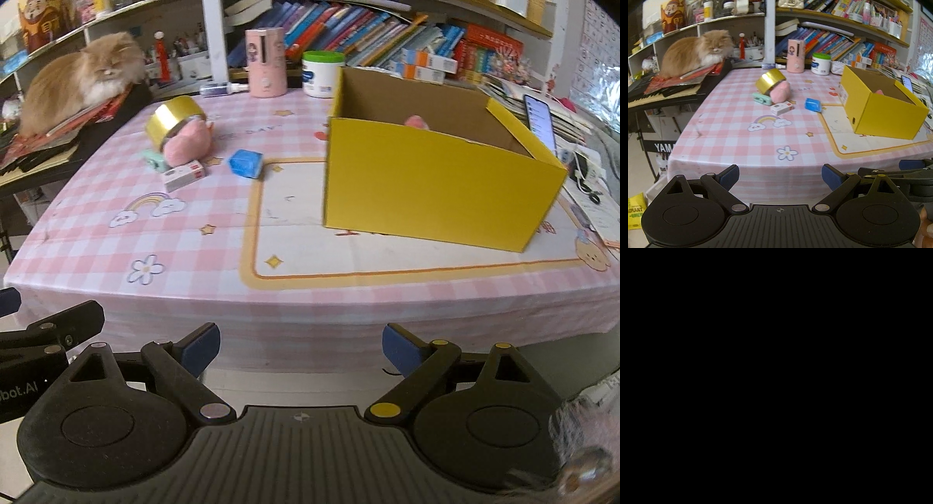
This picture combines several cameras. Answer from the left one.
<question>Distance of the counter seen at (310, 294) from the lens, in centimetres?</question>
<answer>25 centimetres</answer>
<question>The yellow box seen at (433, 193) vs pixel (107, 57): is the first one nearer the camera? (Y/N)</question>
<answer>Y</answer>
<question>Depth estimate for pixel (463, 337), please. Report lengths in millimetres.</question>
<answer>286 millimetres</answer>
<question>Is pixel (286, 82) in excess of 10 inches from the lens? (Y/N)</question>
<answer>Y</answer>
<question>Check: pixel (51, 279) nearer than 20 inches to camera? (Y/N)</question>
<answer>Y</answer>
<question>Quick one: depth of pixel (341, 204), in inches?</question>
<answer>11 inches</answer>
